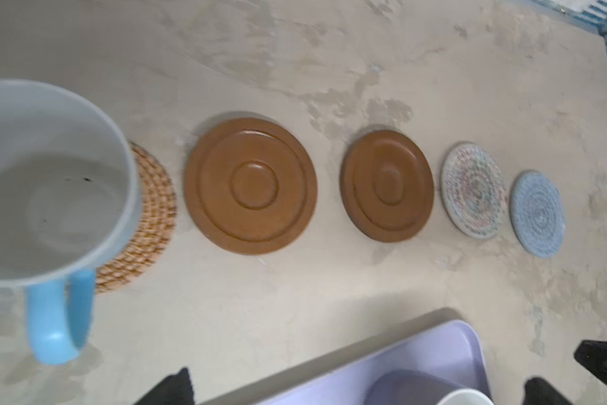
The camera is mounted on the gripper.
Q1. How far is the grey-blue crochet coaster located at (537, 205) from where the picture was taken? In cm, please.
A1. 45.9 cm

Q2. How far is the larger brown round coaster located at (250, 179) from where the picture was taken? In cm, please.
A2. 29.1 cm

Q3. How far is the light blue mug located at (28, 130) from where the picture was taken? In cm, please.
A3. 18.0 cm

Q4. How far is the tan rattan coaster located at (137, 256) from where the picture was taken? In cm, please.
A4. 24.7 cm

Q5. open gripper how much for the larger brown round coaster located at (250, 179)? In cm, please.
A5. 10.6 cm

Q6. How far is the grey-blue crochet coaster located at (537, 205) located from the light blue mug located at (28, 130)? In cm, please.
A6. 50.1 cm

